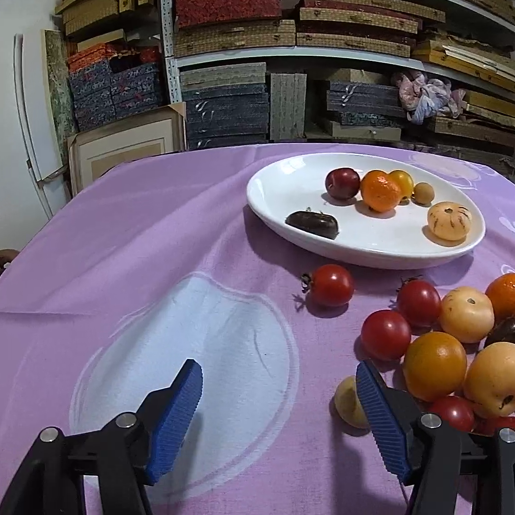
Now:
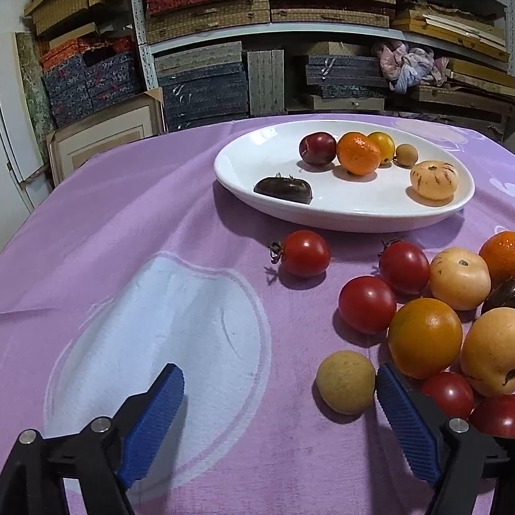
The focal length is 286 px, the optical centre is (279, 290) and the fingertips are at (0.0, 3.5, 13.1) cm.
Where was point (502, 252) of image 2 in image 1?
[505, 292]
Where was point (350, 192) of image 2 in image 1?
[372, 229]
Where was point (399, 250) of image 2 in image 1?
[415, 287]
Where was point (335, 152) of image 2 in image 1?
[358, 187]
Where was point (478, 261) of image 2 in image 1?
[484, 300]
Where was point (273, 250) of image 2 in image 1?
[303, 281]
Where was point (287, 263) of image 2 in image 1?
[316, 293]
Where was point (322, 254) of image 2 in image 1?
[347, 287]
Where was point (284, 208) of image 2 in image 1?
[313, 241]
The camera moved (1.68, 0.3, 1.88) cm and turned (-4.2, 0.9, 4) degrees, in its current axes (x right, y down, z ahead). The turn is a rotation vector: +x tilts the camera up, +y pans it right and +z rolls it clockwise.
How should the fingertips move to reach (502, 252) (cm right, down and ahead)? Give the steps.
Same point in image 1: (505, 292)
Lens distortion: too large to triangulate
Estimated depth ≈ 14.0 cm
Right of the camera ≈ 14.1 cm
Down from the camera ≈ -2.4 cm
Offset = (right, down, depth) - fingertips = (14.1, -2.4, 14.0) - (0.0, 3.5, 13.1) = (14.1, -5.9, 0.9) cm
If I closed now, would that point be between the fingertips? no
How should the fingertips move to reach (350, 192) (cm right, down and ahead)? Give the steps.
Same point in image 1: (372, 229)
Lens distortion: too large to triangulate
Estimated depth ≈ 24.8 cm
Right of the camera ≈ 6.5 cm
Down from the camera ≈ -9.1 cm
Offset = (right, down, depth) - fingertips = (6.5, -9.1, 24.8) - (0.0, 3.5, 13.1) = (6.5, -12.6, 11.7) cm
If I closed now, would that point be between the fingertips? no
